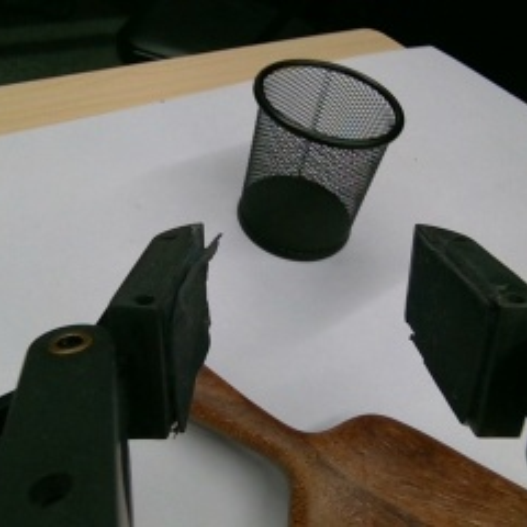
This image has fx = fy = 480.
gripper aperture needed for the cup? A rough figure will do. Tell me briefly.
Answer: Edge to edge, the cup spans 7 centimetres.
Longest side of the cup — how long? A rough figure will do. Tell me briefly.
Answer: End to end, the cup spans about 13 centimetres.
